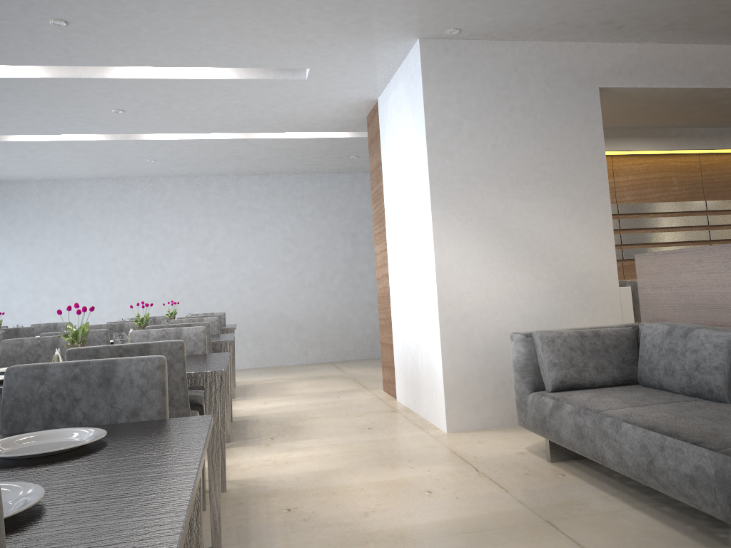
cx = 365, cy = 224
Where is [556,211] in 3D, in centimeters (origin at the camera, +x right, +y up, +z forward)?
(125, 8, 415)

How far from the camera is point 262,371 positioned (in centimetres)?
763

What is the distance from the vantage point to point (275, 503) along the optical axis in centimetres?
273

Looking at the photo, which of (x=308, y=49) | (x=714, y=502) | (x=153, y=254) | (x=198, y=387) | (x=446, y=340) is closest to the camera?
(x=714, y=502)

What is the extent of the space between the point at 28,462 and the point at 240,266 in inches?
283

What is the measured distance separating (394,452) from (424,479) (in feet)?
1.80

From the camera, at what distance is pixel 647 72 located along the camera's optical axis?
14.4 ft

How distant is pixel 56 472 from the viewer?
99 centimetres

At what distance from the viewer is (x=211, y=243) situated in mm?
8133

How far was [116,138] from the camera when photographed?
6170 mm

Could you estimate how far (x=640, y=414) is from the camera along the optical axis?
247cm

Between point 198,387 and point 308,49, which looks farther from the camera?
point 308,49

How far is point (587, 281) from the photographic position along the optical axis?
413 centimetres

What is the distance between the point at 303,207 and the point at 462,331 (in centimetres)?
478

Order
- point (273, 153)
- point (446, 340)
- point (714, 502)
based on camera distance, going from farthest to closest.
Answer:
point (273, 153)
point (446, 340)
point (714, 502)

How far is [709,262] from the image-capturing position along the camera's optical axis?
3.05 m

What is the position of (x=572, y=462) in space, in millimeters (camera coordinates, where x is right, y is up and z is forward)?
(1013, -1161, 3081)

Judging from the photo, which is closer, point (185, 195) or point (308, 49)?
point (308, 49)

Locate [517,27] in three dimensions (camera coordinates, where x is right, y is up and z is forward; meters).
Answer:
(0.97, 1.25, 4.02)

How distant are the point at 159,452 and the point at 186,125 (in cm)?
508

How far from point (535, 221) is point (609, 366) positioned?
3.97ft

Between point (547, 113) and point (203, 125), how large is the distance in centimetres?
318

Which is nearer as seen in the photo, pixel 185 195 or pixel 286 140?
pixel 286 140
